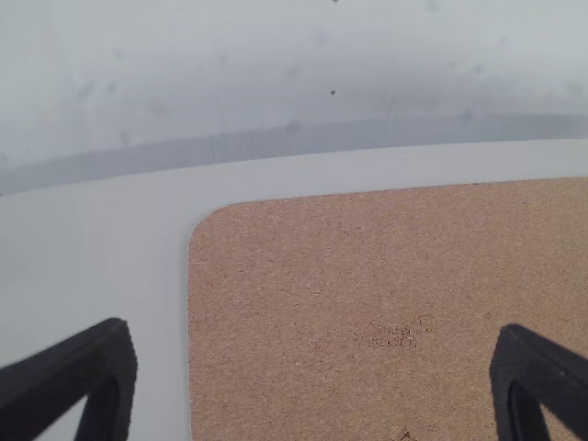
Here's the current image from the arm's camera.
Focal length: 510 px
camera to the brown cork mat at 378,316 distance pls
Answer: 31 cm.
